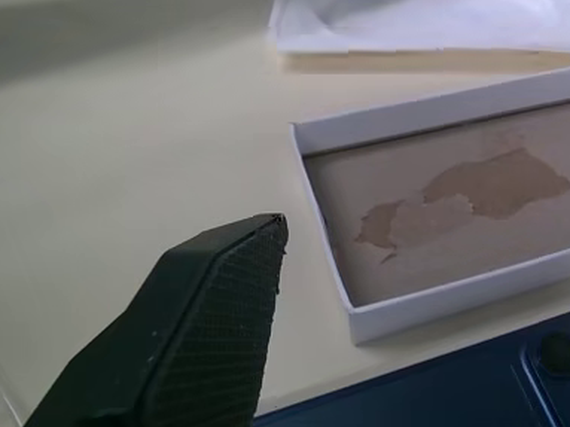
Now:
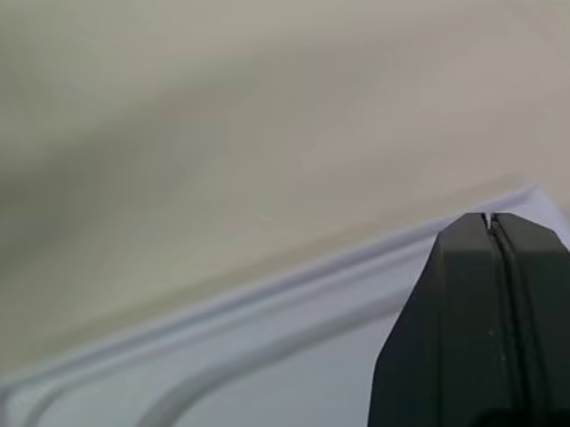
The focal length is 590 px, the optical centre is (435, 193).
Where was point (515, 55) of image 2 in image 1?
out of view
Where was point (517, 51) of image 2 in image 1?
out of view
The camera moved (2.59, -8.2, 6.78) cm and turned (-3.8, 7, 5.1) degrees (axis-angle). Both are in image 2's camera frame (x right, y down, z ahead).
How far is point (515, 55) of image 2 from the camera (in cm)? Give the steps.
Match in image 1: out of view, so can't triangulate
Estimated depth ~ 27.5 cm
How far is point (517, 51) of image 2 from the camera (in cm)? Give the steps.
Match in image 1: out of view, so can't triangulate
Estimated depth ~ 27.7 cm
